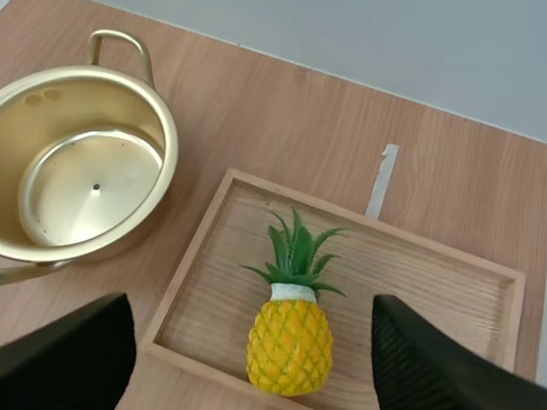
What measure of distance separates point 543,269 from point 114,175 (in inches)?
15.26

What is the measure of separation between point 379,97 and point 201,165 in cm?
19.2

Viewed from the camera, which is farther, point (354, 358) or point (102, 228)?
point (102, 228)

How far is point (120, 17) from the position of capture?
1.580ft

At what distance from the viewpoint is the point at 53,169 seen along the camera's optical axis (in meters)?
0.40

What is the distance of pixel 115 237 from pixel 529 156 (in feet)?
1.25

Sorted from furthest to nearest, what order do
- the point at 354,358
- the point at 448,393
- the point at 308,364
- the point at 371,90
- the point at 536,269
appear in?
1. the point at 371,90
2. the point at 536,269
3. the point at 354,358
4. the point at 308,364
5. the point at 448,393

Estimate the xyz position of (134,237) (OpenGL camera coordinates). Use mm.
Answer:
(-110, -26, -357)

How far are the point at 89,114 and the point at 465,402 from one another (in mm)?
396

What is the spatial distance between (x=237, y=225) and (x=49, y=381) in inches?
11.54

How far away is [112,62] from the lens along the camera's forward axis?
457 millimetres

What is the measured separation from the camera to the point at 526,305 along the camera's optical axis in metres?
0.35

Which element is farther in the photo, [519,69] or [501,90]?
[501,90]

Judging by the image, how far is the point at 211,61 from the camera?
458 mm

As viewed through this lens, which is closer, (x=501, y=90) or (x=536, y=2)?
(x=536, y=2)

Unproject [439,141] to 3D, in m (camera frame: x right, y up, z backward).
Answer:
(0.163, 0.063, -0.418)

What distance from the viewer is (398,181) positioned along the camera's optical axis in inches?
15.75

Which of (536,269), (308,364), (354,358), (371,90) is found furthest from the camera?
(371,90)

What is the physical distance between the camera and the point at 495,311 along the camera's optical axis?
1.126 ft

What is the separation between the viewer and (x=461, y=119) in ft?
1.40

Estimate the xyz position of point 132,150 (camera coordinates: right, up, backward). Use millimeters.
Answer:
(-129, 51, -411)

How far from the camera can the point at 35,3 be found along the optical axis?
48.9 cm

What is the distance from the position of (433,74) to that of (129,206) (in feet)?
0.98
